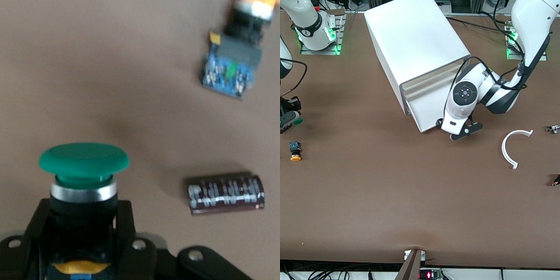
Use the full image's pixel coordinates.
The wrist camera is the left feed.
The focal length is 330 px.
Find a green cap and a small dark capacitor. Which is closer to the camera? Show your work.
Green cap: at (85, 158), depth ≈ 14.1 cm
Small dark capacitor: at (225, 193), depth ≈ 27.1 cm
Depths: 14.1 < 27.1
Answer: green cap
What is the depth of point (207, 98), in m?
0.277
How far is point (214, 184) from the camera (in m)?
0.277
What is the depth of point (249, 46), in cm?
23.8
